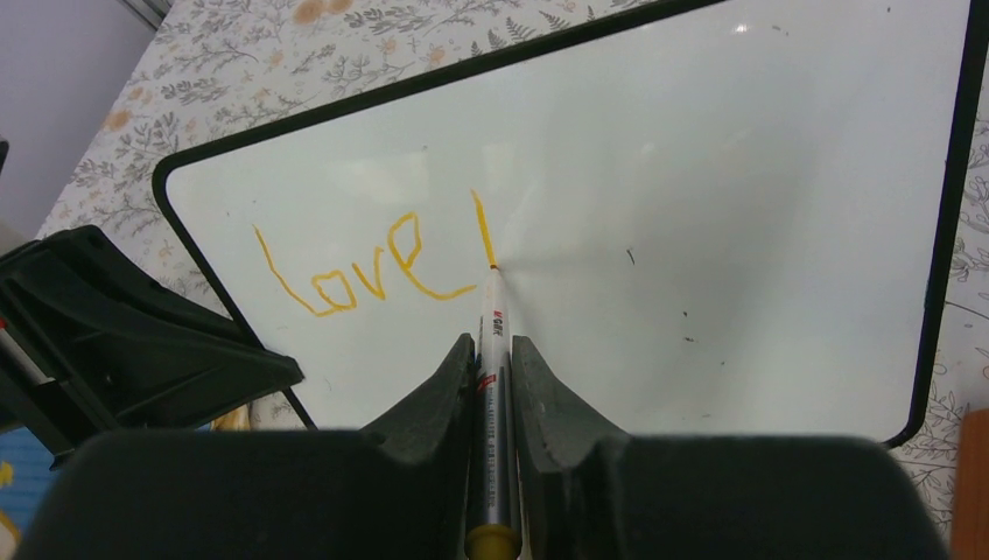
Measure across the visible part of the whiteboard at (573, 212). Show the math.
True size: about 30.3 cm
Edge pixels: (163, 203), (937, 220)
Size in pixels = sqrt((937 - 163)^2 + (220 - 203)^2) = 774 px
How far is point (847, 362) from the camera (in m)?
0.214
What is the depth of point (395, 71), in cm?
46.7
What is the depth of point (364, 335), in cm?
23.8
